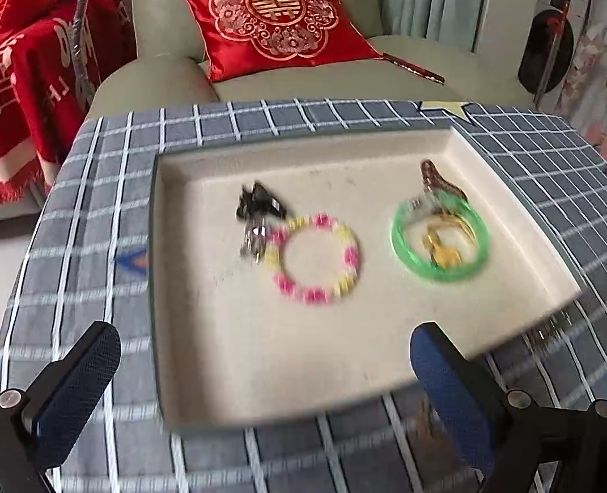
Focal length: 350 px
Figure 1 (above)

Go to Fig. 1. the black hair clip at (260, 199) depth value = 25.1 cm
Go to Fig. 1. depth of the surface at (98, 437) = 15.0 cm
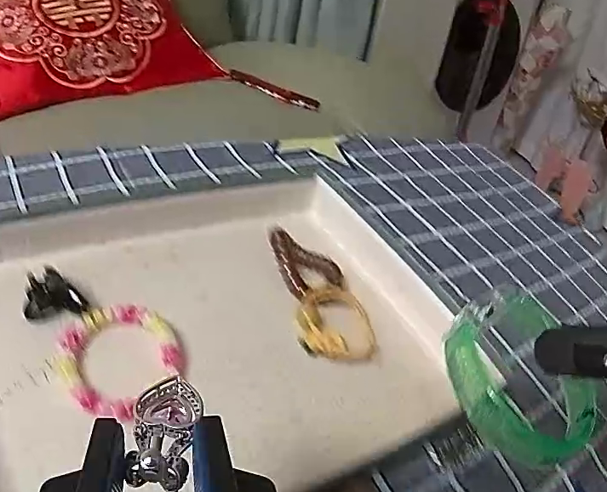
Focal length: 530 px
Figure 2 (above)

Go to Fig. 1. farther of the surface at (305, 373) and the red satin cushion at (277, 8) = the red satin cushion at (277, 8)
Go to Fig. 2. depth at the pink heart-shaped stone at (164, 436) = 12.1 cm
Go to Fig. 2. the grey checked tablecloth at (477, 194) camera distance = 54.4 cm
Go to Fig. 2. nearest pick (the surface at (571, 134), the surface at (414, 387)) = the surface at (414, 387)
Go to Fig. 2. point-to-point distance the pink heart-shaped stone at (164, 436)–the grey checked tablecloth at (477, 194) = 49.0 cm
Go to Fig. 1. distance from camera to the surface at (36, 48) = 46.6 cm
